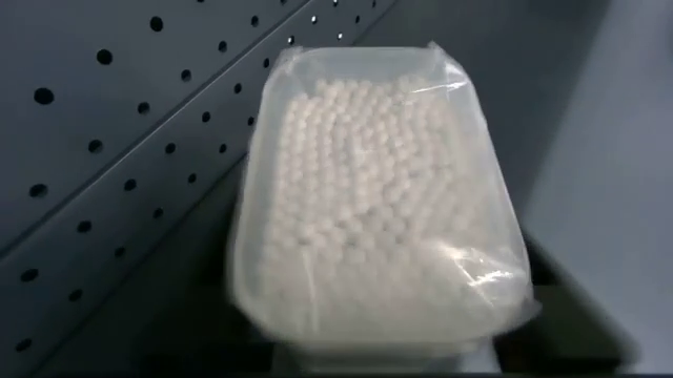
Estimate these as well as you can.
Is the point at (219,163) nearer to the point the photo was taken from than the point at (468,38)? yes
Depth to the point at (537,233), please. 15.9 cm
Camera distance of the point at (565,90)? 21.2 cm
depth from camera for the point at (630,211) 15.7 cm
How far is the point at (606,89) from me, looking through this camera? 20.6 cm
